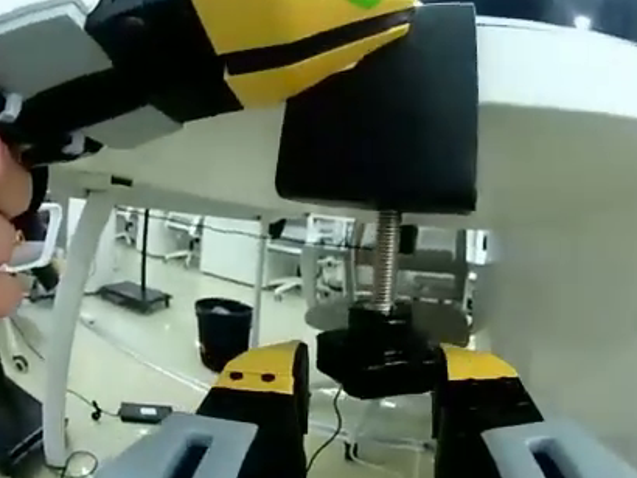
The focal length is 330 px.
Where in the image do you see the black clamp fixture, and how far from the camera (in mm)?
(379,126), 70 mm

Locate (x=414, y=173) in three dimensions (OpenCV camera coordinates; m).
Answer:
(0.021, -0.014, 0.068)

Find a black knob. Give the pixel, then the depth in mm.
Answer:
[386, 356], 93 mm

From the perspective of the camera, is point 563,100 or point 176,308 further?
point 176,308

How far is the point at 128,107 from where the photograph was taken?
66 millimetres

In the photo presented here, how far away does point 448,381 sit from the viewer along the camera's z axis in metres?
0.079

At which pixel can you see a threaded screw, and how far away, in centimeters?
[389, 261], 9.7 centimeters

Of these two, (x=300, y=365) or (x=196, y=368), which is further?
(x=196, y=368)

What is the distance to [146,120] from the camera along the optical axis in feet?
0.245

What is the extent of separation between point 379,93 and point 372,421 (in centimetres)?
114.2

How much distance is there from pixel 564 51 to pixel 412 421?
1.181 m

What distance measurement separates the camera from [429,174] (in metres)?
0.067

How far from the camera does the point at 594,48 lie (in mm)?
50

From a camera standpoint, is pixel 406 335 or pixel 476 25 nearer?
pixel 476 25

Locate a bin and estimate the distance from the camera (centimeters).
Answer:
[222, 326], 128.8 centimeters

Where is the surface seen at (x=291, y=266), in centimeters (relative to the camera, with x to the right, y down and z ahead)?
(-26.2, 26.2, 314.1)

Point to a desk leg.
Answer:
(64,326)

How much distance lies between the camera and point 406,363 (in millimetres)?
91

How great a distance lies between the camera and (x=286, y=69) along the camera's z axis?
0.064 metres

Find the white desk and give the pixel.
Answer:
[609, 202]

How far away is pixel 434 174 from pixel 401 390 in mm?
67

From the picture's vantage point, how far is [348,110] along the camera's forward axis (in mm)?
73

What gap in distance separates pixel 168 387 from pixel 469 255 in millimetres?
1270
